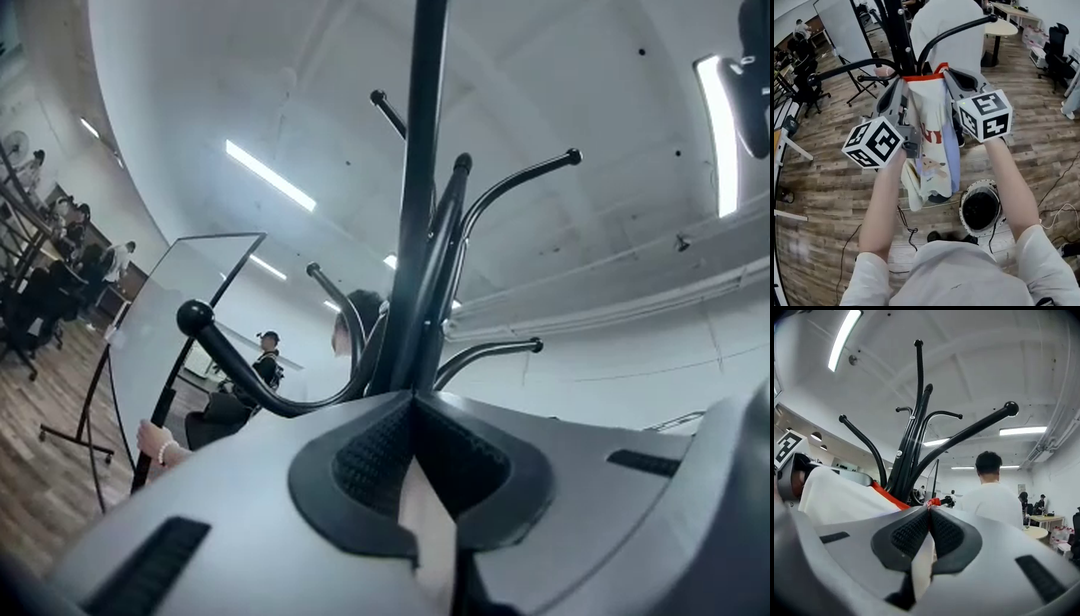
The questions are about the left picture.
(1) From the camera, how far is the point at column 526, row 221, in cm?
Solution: Looks like 225.1 cm.
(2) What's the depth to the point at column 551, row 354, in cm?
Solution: Roughly 249.5 cm from the viewpoint.
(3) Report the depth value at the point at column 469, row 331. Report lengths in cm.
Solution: 331.3 cm or so.
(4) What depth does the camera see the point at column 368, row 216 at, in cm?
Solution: It's about 298.8 cm away.
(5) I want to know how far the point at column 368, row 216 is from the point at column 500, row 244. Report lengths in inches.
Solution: Straight line: 75.9 in.
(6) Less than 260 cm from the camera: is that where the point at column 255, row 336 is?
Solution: No
